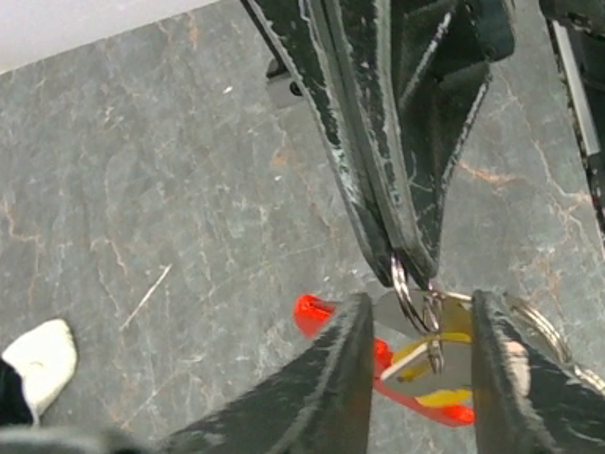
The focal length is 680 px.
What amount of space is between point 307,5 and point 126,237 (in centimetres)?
55.7

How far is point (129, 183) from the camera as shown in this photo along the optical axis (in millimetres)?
717

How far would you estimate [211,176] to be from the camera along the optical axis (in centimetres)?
67.1

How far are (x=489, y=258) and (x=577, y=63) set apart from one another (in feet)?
0.629

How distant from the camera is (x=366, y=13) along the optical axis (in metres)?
0.143

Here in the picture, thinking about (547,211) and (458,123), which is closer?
(458,123)

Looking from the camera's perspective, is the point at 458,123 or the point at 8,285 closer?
the point at 458,123

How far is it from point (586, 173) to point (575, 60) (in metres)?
0.112

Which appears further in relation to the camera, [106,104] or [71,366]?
[106,104]

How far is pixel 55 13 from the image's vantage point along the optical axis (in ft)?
2.930

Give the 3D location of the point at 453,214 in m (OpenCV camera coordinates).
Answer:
(0.121, -0.010, 0.532)

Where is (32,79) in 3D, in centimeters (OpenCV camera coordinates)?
(-31.8, -17.9, 88.9)

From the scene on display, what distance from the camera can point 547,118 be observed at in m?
0.536

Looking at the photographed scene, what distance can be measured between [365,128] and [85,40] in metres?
0.858

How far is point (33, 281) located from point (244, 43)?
0.319 m

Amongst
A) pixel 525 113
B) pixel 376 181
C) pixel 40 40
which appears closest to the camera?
pixel 376 181

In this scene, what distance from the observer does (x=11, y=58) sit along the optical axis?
37.79 inches

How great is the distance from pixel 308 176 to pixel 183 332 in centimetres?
17.0

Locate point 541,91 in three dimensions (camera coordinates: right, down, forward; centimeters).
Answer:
(20.3, -11.5, 55.2)

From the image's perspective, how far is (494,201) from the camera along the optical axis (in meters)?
0.521

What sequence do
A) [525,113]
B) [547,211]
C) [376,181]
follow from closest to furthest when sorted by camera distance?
[376,181]
[547,211]
[525,113]

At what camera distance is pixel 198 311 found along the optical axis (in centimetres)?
59.6

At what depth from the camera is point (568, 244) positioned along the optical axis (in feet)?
1.556
